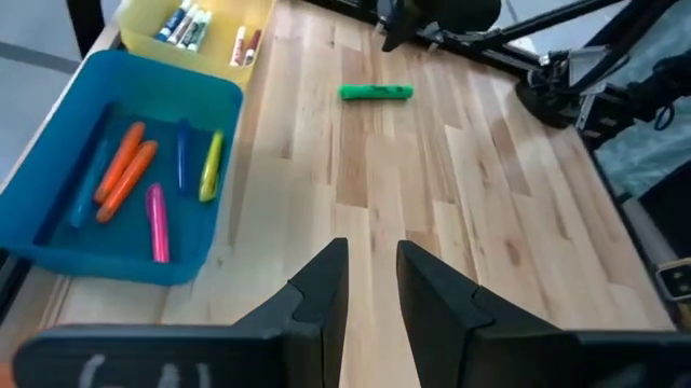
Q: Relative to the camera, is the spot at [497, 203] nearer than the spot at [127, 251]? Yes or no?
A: no
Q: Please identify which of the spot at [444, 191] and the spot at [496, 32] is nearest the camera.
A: the spot at [444, 191]
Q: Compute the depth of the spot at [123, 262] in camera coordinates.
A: roughly 22.3 centimetres
